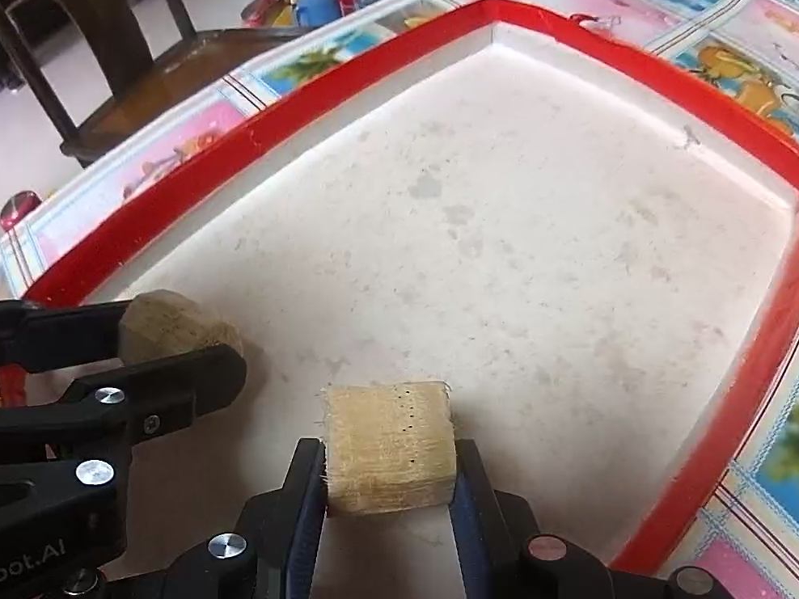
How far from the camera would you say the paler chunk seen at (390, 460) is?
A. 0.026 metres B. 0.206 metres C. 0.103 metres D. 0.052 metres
C
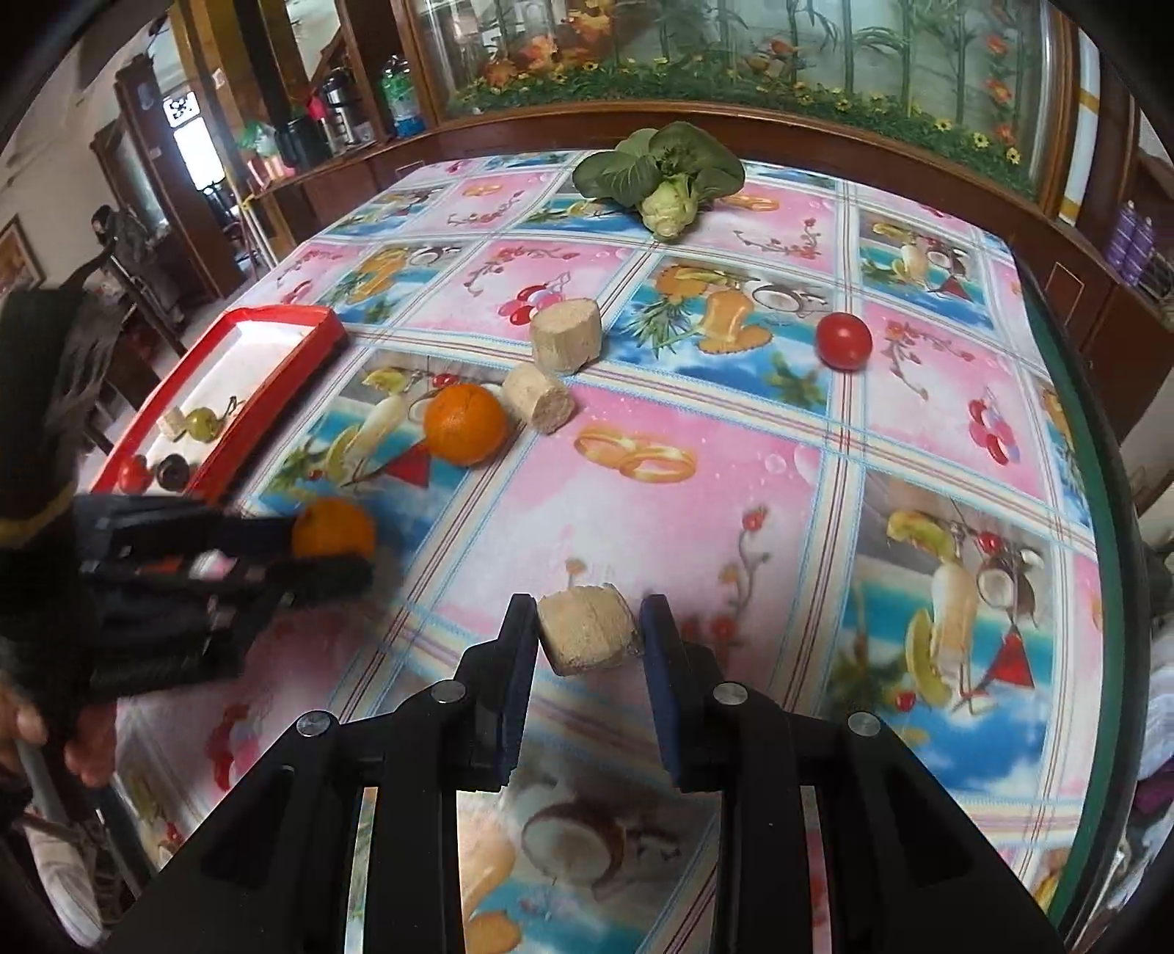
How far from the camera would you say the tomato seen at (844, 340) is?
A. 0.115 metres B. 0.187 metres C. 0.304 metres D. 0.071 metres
B
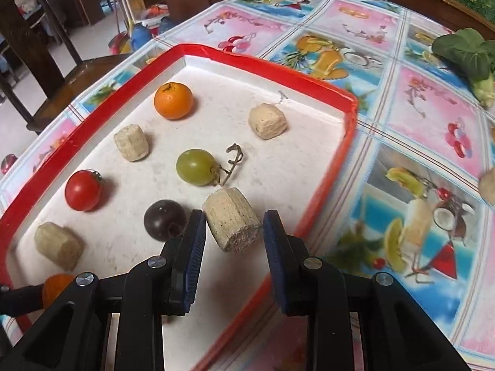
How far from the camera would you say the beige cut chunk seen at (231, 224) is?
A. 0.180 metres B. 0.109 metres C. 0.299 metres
B
